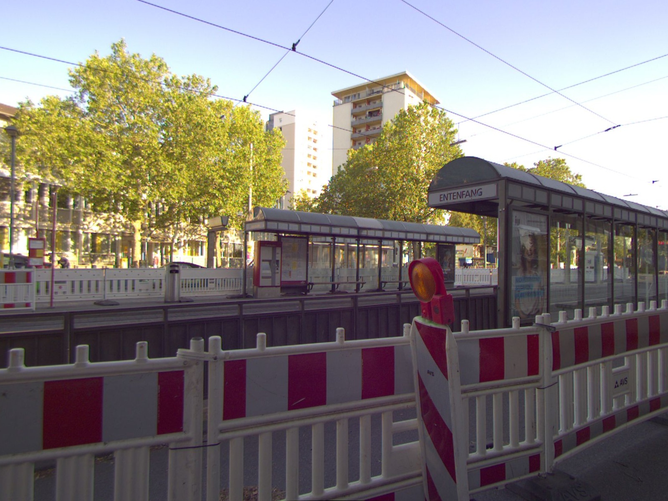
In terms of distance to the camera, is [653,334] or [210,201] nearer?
[653,334]

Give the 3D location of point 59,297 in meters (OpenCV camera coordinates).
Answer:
(-7.80, 1.28, 11.74)

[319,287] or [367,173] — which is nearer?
[319,287]

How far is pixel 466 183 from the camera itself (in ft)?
23.4

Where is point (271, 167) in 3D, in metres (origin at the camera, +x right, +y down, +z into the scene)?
(-6.20, -7.99, 41.10)

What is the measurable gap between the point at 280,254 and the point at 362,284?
455 cm

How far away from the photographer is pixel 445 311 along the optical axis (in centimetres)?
580

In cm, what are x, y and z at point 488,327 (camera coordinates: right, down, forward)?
(240, 115, 635)

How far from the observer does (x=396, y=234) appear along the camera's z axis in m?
17.1

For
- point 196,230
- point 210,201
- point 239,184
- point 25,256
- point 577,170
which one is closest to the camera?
point 25,256

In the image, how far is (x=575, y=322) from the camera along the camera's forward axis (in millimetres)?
8092

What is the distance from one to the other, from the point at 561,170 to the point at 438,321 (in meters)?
70.4

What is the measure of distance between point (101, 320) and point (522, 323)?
29.2ft

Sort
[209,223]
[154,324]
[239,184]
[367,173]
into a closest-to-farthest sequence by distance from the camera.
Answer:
[154,324], [209,223], [239,184], [367,173]

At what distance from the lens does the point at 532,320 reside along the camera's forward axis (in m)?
7.08

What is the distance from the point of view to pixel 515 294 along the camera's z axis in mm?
6773

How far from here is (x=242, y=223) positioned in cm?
1471

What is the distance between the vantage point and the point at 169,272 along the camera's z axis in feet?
41.6

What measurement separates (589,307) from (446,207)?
5.21m

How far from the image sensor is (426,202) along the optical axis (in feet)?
25.6

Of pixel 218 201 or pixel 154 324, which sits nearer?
pixel 154 324

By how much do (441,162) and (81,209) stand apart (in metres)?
39.3

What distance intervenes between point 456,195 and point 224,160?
1144 inches
